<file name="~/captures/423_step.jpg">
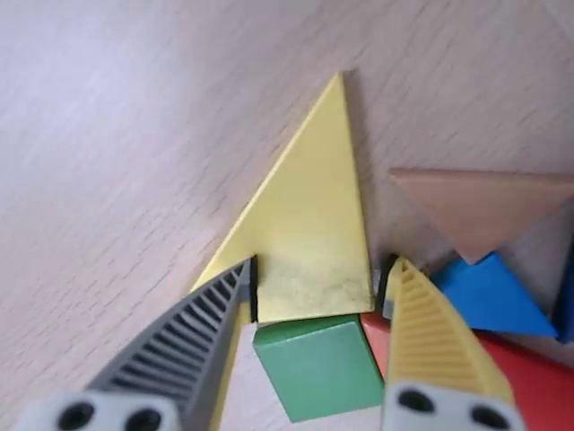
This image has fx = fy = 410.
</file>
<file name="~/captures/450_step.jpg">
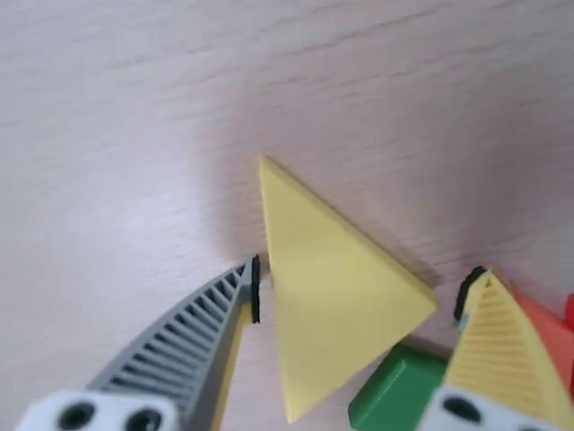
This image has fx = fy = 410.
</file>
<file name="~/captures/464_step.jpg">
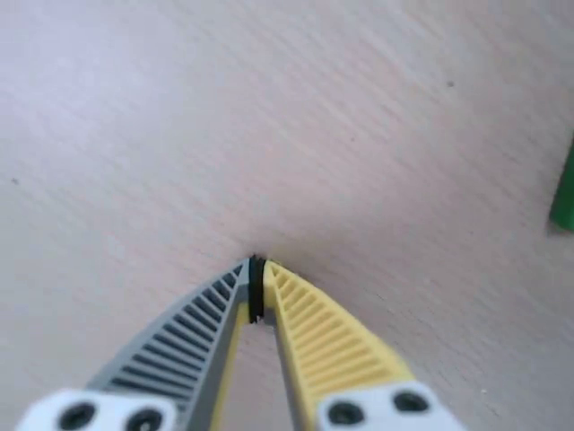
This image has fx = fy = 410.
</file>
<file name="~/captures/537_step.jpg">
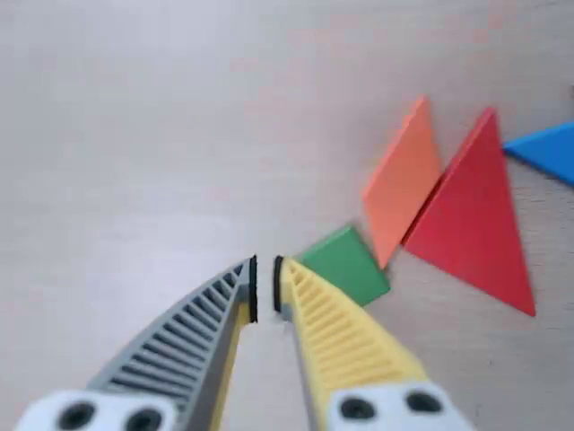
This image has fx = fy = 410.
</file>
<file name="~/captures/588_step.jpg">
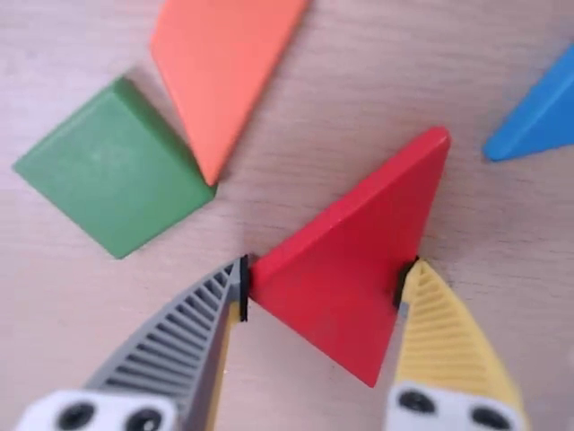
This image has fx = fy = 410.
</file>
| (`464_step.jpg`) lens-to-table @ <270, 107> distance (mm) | 97 |
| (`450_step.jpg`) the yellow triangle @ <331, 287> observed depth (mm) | 119 |
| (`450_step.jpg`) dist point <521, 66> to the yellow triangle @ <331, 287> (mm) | 73 |
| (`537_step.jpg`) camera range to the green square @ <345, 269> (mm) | 181 |
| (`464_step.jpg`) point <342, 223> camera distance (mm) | 110 |
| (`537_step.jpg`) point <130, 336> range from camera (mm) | 208 |
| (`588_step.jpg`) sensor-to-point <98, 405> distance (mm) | 69 |
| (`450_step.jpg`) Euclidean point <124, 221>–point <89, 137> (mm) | 26 |
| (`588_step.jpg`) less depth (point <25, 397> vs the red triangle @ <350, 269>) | red triangle @ <350, 269> |
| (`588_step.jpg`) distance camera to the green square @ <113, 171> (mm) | 97 |
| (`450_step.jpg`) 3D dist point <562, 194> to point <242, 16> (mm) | 94 |
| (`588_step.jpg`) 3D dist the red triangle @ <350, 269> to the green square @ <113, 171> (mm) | 69 |
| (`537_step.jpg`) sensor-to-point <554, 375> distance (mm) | 190 |
